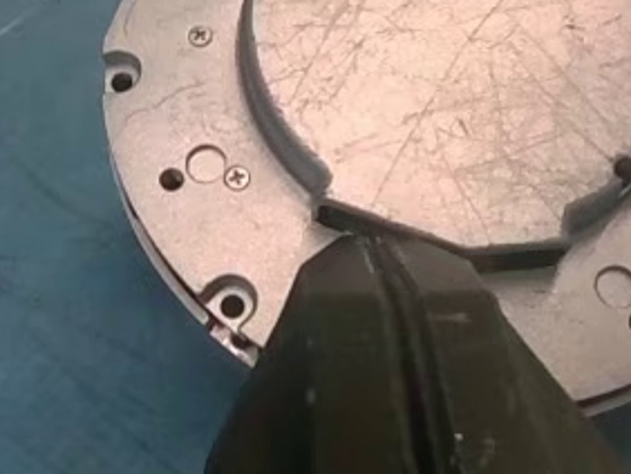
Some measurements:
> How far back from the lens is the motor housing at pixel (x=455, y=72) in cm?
10.9
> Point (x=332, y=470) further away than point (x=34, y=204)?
Nope
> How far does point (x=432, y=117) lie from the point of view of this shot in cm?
10.7
